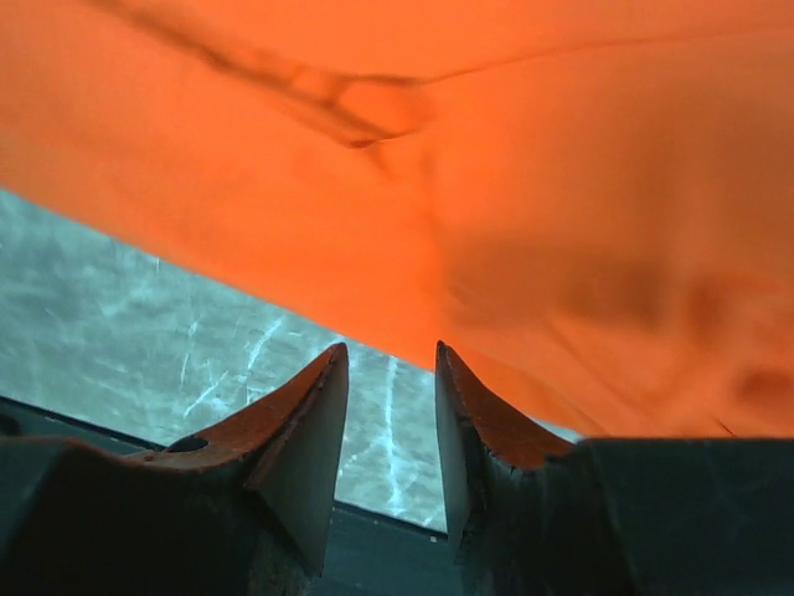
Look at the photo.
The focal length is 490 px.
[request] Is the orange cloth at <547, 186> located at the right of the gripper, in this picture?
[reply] Yes
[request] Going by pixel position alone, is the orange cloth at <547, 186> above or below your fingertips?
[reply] Above
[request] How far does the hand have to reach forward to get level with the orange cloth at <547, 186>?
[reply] 0.070 meters
